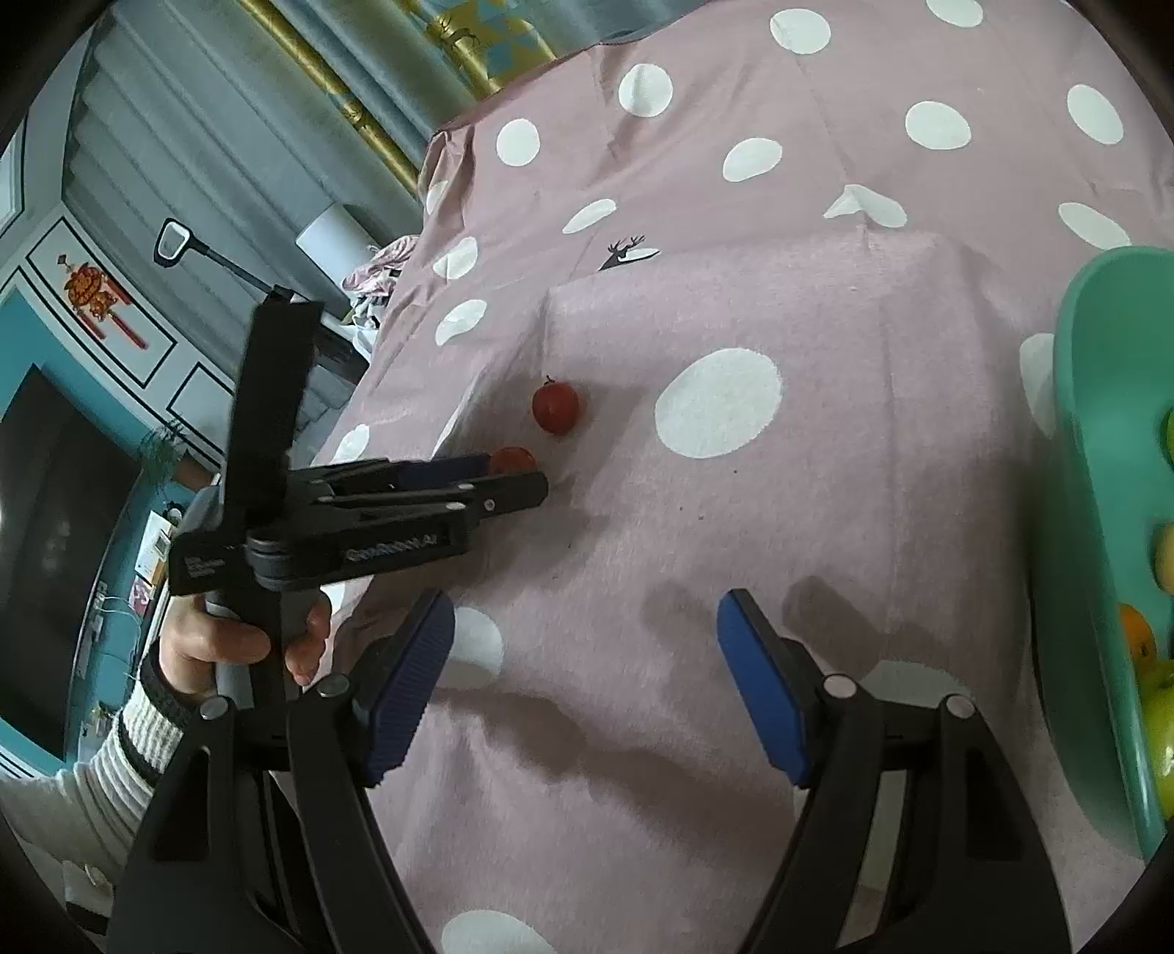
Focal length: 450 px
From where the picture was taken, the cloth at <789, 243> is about 8.4 inches away.
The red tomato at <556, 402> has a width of 1.2 inches.
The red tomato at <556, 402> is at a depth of 10.2 inches.
